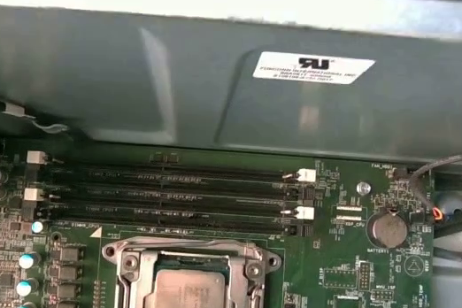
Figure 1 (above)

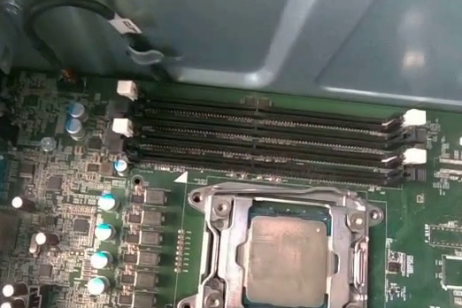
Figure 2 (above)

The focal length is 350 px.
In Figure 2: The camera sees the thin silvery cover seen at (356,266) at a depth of 175 millimeters.
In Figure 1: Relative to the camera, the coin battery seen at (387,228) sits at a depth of 201 millimeters.
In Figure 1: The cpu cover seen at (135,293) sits 195 millimeters from the camera.
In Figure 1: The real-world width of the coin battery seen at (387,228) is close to 22 millimeters.
